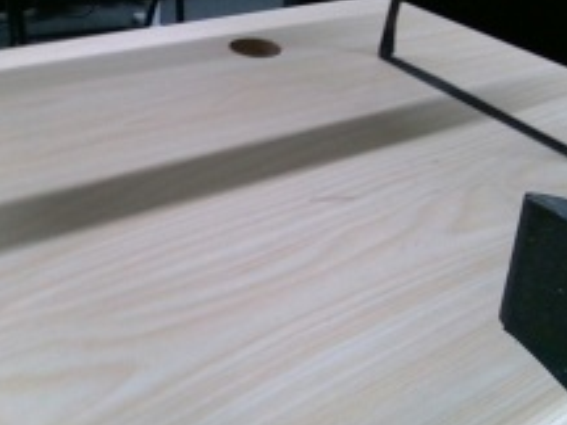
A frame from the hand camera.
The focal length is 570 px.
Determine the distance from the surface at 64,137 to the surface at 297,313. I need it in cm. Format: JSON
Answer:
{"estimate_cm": 20.5}
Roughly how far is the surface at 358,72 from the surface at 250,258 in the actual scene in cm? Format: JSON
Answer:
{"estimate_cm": 27.4}
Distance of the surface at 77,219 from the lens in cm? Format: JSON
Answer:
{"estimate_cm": 30.7}
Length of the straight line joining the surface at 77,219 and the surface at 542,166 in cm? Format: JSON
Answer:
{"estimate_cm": 31.6}
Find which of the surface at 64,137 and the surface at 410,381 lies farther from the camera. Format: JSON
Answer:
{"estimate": "surface at 64,137"}
